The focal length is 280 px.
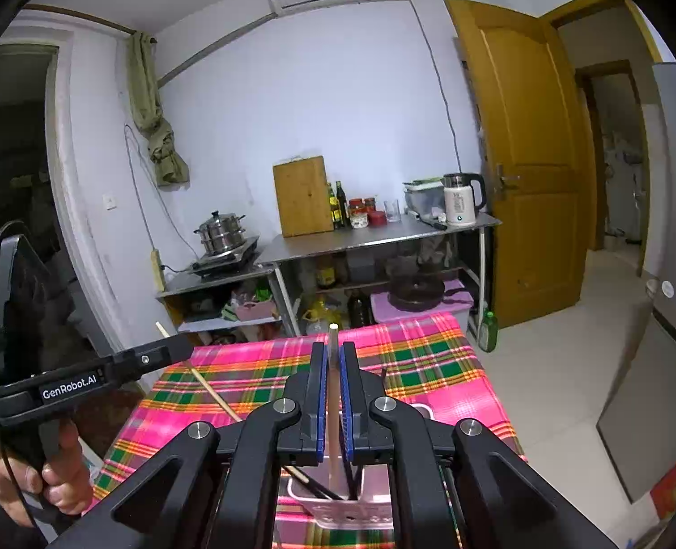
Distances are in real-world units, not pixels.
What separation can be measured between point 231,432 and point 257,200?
5.575 ft

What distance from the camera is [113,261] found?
1027 mm

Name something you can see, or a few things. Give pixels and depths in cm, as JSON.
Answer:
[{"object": "pink holder", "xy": [354, 509], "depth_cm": 20.2}]

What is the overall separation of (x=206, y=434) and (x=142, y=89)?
6.245ft

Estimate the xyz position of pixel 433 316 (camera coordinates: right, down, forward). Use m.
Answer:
(0.236, 0.101, 0.644)

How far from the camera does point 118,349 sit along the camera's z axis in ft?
3.601

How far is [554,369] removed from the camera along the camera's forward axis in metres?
1.071

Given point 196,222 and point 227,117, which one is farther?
point 196,222

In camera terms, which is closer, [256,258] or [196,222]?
[256,258]

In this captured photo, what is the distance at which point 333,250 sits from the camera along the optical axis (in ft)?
4.061

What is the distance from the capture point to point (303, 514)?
258 mm

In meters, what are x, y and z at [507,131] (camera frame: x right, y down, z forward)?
(0.859, -0.728, 1.062)

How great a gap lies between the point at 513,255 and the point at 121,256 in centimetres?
208.2

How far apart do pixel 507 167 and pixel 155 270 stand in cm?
195.0

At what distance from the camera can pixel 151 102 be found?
1.110 metres

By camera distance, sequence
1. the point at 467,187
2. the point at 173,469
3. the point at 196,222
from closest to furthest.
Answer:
the point at 173,469, the point at 467,187, the point at 196,222

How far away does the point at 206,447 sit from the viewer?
0.180 ft

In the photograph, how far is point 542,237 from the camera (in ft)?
4.127
